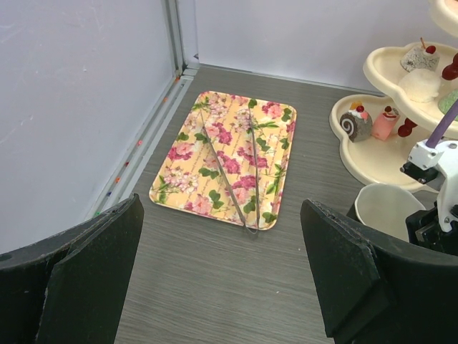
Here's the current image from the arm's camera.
> As a diptych made by cutting this image in two, which panel omits the mug at 382,207, left or right?
Left
> Suppose a sheet of paper hides the photo's left half. Would most of the mug at 382,207 be hidden?
No
